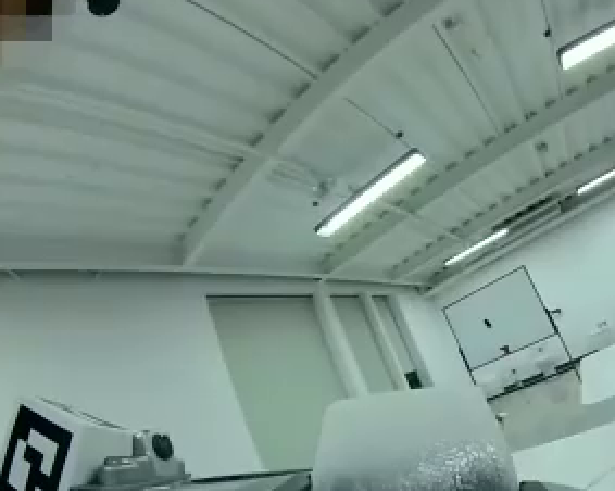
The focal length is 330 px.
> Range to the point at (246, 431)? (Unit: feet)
9.0ft.
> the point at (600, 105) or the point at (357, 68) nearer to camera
The point at (357, 68).
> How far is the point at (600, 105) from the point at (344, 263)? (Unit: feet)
12.2ft.
